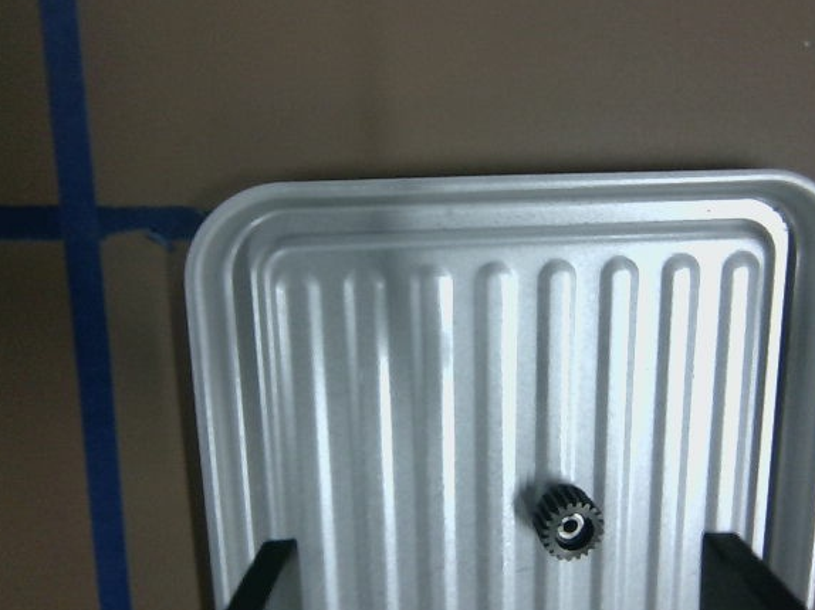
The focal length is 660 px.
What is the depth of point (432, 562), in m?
0.227
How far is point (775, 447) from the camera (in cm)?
23.5
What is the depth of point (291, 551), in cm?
14.0
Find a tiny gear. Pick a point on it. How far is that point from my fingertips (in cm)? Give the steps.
Where the fingertips would meet: at (495, 551), depth ≈ 16.0 cm
Tiny gear: at (565, 518), depth ≈ 21.9 cm
Forward = object depth - fingertip depth = 21.9 - 16.0 = 5.9 cm
Right of the fingertips ≈ 2.7 cm
Down from the fingertips ≈ 1.0 cm
Total distance = sqrt(forward^2 + right^2 + down^2) = sqrt(5.9^2 + 2.7^2 + 1.0^2) = 6.6 cm
